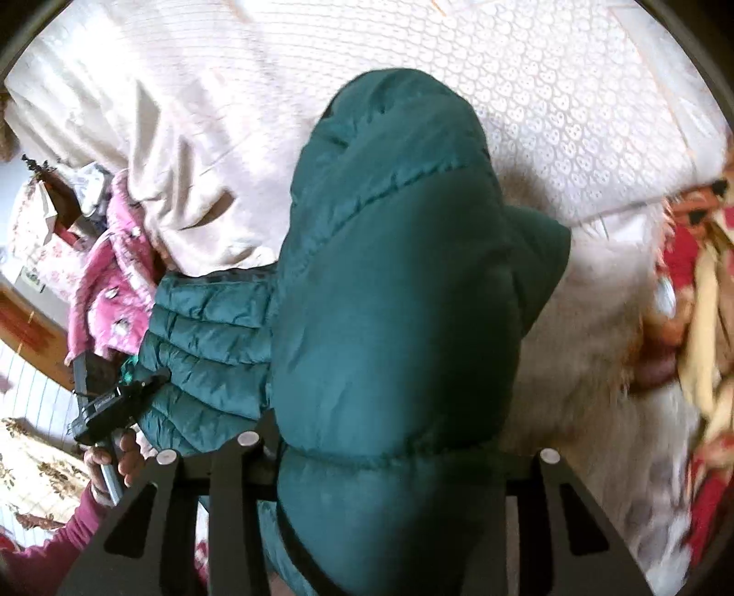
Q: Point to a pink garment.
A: (114,274)
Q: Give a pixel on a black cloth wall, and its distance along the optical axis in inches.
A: not in view
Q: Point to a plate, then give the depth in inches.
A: not found
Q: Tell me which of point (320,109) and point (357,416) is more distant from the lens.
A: point (320,109)
